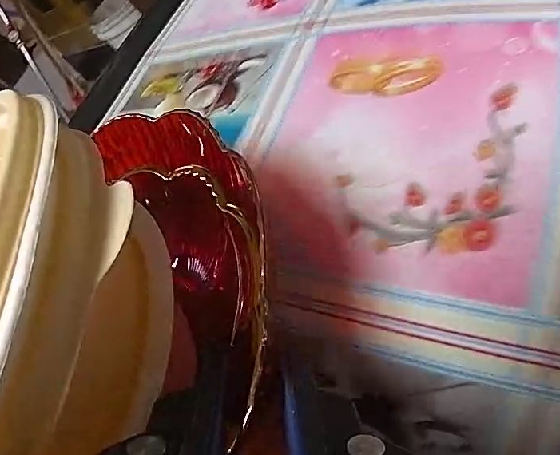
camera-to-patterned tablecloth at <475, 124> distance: 17.4cm
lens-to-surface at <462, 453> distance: 12.1cm
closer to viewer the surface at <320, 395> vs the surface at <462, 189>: the surface at <320, 395>
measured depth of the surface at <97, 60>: 214.1cm
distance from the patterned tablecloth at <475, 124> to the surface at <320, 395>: 12.6cm
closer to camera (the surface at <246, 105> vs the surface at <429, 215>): the surface at <429, 215>
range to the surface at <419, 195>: 17.2cm
